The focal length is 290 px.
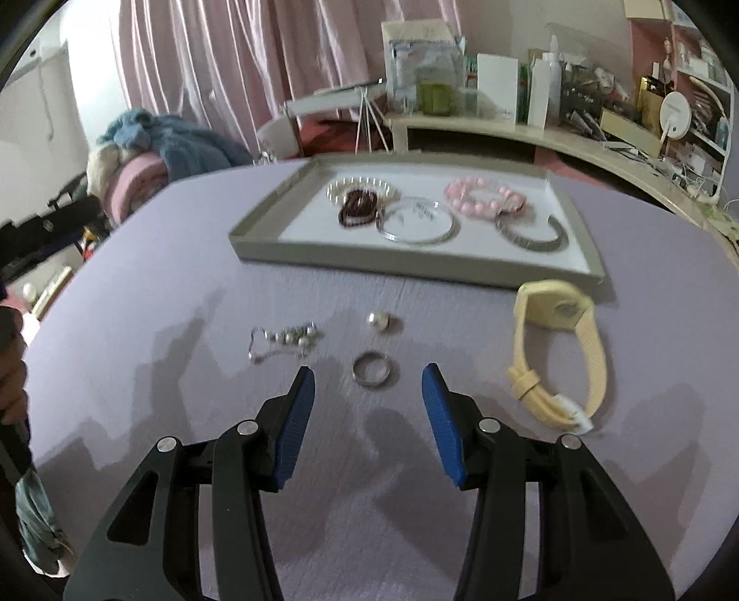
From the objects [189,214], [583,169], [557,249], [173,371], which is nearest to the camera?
[173,371]

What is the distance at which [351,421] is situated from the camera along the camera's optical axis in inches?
5.37

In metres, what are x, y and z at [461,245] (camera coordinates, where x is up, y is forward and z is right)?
(0.045, 0.219, 0.075)

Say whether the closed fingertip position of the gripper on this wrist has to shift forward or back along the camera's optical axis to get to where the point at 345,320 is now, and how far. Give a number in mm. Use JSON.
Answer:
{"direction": "forward", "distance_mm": 54}

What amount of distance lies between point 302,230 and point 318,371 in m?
0.152

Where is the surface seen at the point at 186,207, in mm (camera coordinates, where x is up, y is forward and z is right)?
(155, 385, -302)

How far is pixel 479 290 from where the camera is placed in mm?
184

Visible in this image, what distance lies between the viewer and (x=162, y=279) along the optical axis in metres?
0.251

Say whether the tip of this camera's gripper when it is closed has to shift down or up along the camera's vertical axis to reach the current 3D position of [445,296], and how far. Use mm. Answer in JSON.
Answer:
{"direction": "up", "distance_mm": 40}

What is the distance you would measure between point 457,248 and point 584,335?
120mm

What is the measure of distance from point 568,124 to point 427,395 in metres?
0.927

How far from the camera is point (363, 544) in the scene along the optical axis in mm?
92

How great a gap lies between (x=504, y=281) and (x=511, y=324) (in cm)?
3.0

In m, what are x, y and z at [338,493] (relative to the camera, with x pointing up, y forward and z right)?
(-0.090, 0.111, -0.014)

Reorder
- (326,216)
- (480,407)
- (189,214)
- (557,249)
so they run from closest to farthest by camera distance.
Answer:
(480,407), (557,249), (326,216), (189,214)

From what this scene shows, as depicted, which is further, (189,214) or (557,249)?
(189,214)

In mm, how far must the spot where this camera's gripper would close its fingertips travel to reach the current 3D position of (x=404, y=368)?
31

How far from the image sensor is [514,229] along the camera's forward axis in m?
0.226

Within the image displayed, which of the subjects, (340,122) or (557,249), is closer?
(557,249)

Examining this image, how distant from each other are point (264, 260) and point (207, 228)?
146 mm

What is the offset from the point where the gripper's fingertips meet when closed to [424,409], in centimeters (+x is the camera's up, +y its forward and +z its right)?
(-1.9, 0.7, 2.7)

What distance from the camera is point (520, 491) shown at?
0.049m

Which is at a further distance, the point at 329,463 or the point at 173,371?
the point at 173,371

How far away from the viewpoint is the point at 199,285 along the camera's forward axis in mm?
231

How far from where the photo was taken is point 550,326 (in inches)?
5.89

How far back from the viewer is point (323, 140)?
69.5cm

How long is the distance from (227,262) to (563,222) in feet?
1.070
